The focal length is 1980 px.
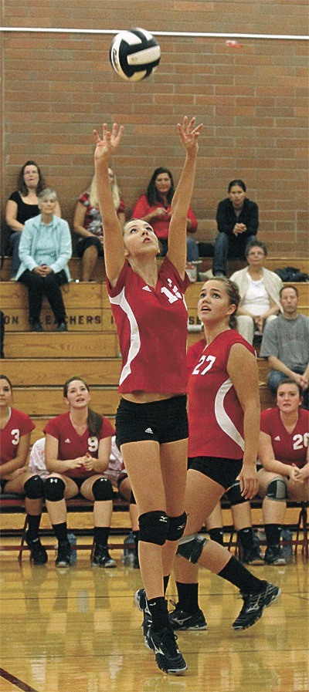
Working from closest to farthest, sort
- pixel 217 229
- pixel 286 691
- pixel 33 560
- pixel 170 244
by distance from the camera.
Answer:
pixel 286 691 < pixel 170 244 < pixel 33 560 < pixel 217 229

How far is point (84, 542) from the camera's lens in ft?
46.5

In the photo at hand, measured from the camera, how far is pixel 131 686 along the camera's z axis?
21.6 feet

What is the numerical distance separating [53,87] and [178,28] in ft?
4.81

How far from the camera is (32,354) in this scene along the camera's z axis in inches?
670

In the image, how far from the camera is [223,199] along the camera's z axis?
66.6 ft

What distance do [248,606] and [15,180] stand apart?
11890 mm

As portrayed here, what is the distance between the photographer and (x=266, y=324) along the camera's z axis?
16.6 m

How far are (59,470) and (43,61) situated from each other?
26.1 feet

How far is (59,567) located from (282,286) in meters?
5.71

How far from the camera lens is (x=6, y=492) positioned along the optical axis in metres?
13.4

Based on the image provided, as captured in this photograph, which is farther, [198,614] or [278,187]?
[278,187]

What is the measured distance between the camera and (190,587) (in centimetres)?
841

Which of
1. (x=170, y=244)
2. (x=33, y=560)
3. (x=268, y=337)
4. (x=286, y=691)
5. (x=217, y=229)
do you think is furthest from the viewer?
(x=217, y=229)

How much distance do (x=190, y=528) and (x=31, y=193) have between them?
1133cm

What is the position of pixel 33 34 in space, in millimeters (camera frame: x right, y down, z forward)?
(-1219, -3148, 19930)

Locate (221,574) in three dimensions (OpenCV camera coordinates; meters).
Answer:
(0.28, 0.97, 8.36)

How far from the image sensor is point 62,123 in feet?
66.7

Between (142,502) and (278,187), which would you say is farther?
(278,187)

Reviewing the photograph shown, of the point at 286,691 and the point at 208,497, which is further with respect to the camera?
the point at 208,497

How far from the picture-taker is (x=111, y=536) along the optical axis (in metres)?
14.6

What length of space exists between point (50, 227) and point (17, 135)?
255cm

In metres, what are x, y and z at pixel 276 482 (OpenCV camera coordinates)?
(0.80, 0.90, 12.98)
